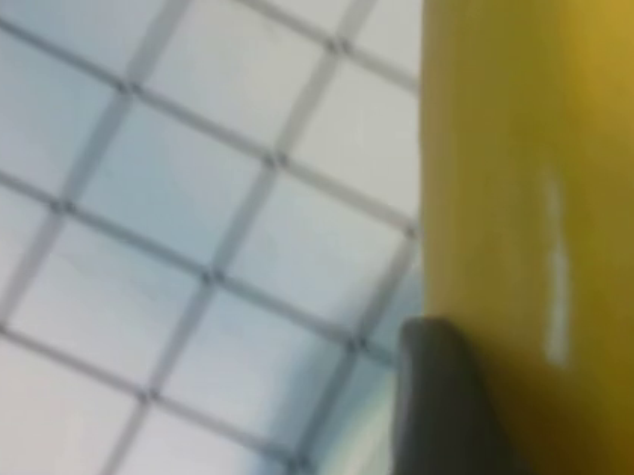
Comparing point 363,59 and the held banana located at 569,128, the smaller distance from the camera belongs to the held banana located at 569,128.
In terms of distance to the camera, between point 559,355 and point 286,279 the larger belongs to point 286,279.
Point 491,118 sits 105 millimeters from the camera.
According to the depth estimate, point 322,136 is 277 millimeters from the camera.
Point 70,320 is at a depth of 262 millimeters.
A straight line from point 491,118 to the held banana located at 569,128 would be 9 millimeters long.
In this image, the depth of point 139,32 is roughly 269 millimeters.
